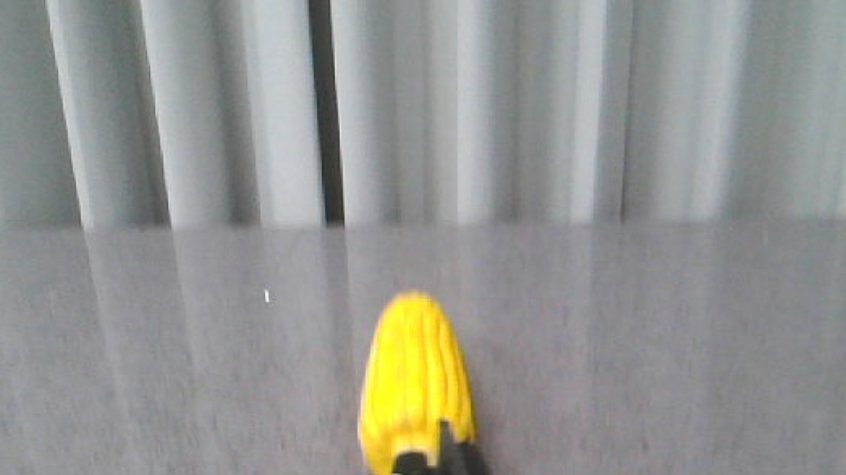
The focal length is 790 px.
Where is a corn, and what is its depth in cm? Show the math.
Location: (418, 377)
Edge pixels: (363, 391), (467, 377)
Span in pixels = √((467 - 363)² + (391 - 377)²) = 105 px
True span ≈ 5.0 cm
Depth = focal length × true span / span in pixels = 790 × 5.0 / 105 = 37.6 cm
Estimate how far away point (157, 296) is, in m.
0.598
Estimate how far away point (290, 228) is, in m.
0.776
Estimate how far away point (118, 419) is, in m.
0.417
